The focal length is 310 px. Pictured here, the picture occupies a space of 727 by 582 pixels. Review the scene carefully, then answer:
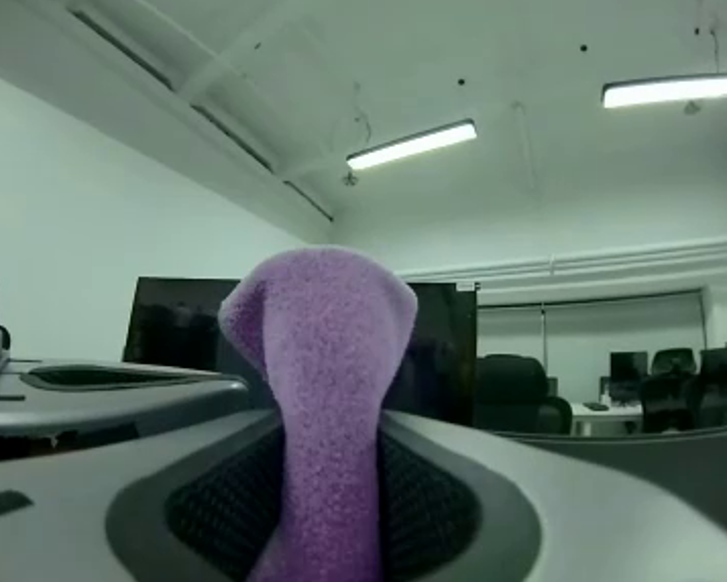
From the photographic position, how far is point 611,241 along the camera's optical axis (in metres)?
2.544

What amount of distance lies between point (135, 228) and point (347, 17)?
2.407 m

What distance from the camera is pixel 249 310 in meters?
0.111

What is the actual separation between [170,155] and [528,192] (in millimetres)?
3673

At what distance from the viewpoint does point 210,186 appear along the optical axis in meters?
2.748

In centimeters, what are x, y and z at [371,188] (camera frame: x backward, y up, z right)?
(-399.3, 138.1, 12.6)

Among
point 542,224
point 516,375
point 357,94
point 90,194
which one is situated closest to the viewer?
point 516,375

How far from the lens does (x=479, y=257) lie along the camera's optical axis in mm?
3272

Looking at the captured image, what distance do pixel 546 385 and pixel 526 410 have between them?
115 mm

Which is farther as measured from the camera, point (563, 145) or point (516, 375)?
point (563, 145)

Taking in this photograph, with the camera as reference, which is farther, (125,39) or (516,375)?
(125,39)

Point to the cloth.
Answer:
(316,454)

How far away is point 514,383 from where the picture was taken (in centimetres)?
112.4

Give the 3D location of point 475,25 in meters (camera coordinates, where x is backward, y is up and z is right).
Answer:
(-1.801, 1.977, 0.911)

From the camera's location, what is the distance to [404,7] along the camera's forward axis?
5.685 feet

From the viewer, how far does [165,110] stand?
2.297 m

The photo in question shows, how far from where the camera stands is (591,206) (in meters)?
2.682

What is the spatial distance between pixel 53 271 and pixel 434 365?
2.462 meters
